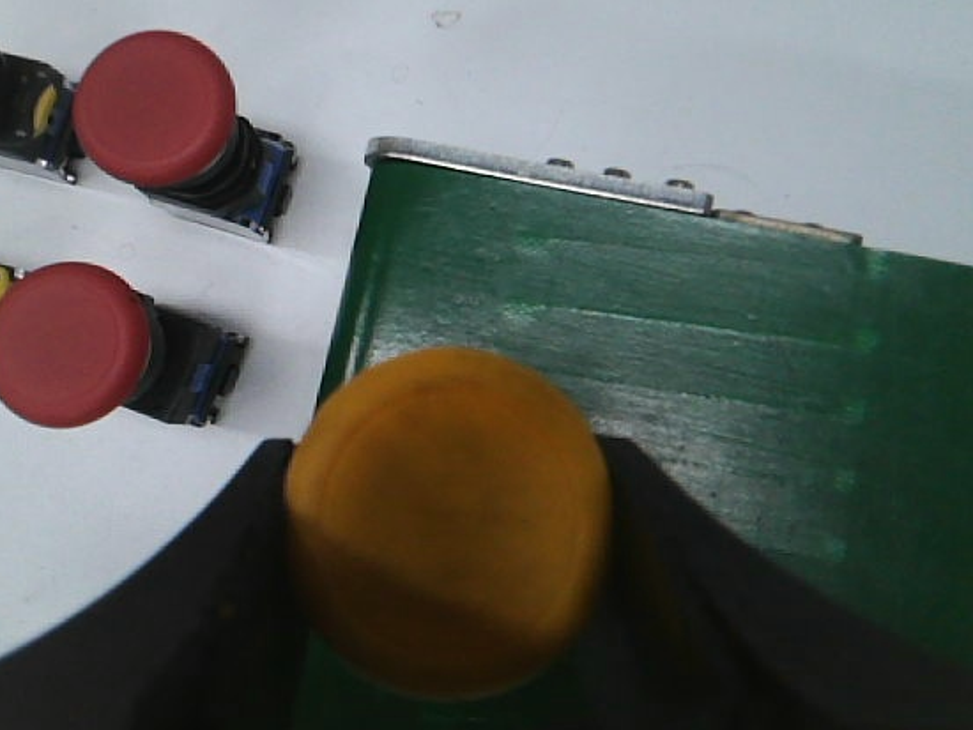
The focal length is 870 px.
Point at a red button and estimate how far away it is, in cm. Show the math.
Position in the image: (156, 96)
Edges: (75, 108), (234, 108)
Apparent span = 234 − 75 = 159 px
Real span ≈ 3.7 cm
Depth = focal length × real span / apparent span = 870 × 3.7 / 159 = 20.2 cm
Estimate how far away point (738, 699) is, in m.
0.072
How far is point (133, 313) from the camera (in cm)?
19.7
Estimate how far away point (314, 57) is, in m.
0.284
